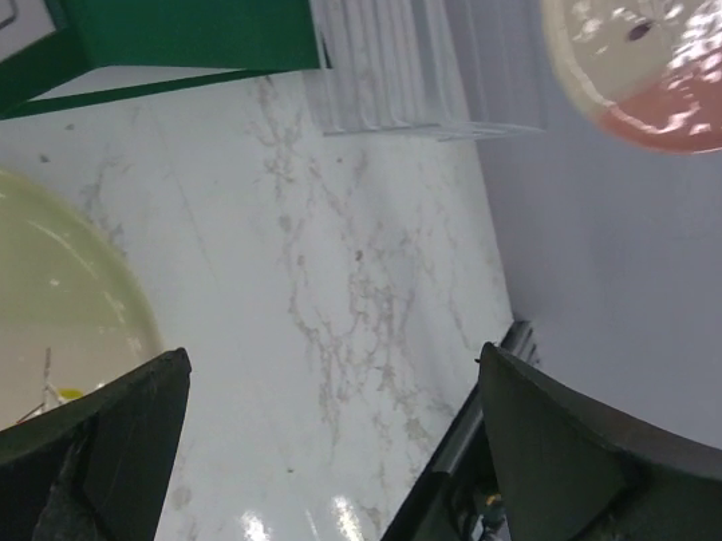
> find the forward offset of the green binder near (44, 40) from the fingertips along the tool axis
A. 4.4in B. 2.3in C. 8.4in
A
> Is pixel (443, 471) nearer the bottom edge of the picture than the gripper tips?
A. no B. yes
B
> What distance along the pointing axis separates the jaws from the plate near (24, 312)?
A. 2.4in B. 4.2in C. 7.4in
A
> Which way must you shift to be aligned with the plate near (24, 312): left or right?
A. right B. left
B
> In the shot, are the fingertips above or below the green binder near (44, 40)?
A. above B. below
B
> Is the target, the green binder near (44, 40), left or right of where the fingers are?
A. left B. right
A
